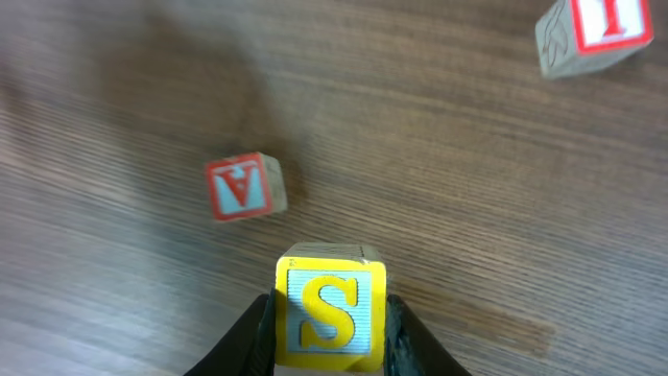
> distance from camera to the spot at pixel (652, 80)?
17.0 cm
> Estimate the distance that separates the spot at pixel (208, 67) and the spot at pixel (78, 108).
8.8 cm
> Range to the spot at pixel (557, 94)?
17.6 cm
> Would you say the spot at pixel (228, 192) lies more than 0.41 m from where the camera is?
no
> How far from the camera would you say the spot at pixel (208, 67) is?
19.9 cm
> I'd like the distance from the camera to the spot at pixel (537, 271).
17.4 cm
